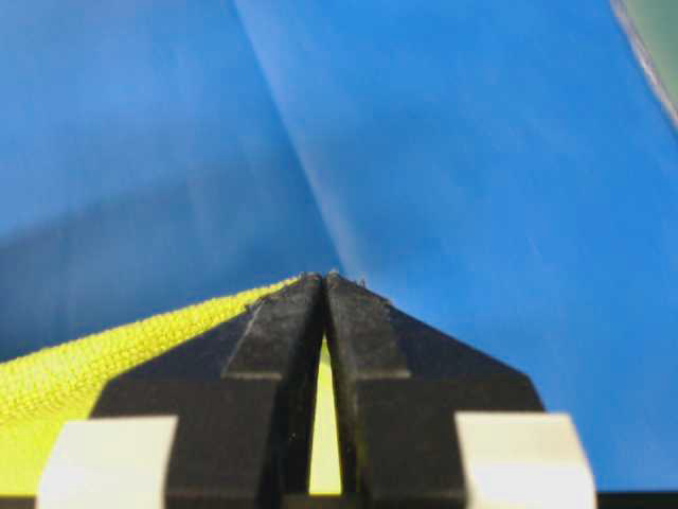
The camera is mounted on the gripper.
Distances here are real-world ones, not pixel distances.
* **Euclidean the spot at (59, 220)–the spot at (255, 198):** 7.6 centimetres.
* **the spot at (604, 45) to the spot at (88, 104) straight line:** 21.8 centimetres.
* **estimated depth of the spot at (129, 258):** 26.6 centimetres.
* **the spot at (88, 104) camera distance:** 27.4 centimetres.
